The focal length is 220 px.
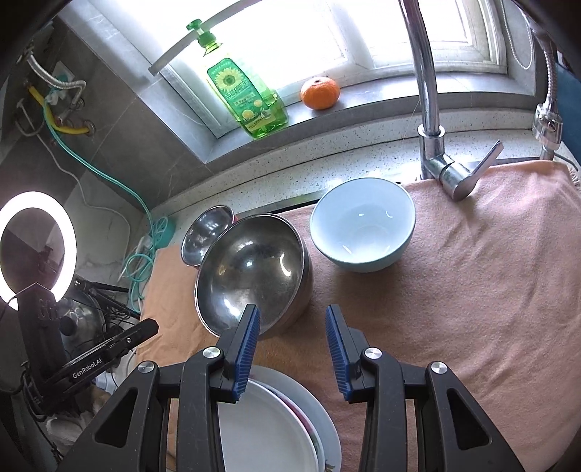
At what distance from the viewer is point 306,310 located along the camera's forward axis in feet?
0.825

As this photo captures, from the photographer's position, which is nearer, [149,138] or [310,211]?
[310,211]

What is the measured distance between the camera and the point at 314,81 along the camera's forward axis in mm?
319

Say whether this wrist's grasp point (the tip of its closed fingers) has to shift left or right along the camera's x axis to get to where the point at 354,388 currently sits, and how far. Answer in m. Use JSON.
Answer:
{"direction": "right", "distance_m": 0.019}

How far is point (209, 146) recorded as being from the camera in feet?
1.611

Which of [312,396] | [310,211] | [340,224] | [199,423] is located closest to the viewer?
[199,423]

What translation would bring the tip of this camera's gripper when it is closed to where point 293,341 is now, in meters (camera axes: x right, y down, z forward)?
(0.001, 0.065, 0.112)

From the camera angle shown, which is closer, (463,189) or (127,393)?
(127,393)

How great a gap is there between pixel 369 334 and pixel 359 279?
0.064m

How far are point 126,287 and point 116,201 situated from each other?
277 millimetres

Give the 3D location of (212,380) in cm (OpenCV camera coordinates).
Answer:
(-2.7, 4.4, 6.5)

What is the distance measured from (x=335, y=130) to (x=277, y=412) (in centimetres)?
45.2

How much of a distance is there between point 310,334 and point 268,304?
0.057 metres

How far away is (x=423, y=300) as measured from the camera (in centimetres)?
20.0

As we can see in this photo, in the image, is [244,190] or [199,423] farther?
[244,190]

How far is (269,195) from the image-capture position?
0.443 meters

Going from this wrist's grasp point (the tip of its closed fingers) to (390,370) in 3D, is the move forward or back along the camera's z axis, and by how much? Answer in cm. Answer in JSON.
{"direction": "back", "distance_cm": 6.4}

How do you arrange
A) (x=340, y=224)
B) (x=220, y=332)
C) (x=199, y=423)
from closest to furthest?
(x=199, y=423), (x=220, y=332), (x=340, y=224)

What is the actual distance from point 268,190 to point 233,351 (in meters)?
0.408

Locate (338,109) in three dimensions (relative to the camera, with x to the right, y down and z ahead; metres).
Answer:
(0.085, -0.262, 0.343)

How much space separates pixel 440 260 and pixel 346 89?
39.0 cm

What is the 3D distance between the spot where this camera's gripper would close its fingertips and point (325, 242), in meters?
0.116

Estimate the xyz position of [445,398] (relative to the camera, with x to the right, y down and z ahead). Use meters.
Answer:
(0.050, 0.047, 0.048)

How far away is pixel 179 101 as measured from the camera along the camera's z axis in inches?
15.52

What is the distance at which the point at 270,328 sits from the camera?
0.619ft

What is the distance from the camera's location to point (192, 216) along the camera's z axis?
1.809ft

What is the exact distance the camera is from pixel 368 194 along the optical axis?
236 millimetres
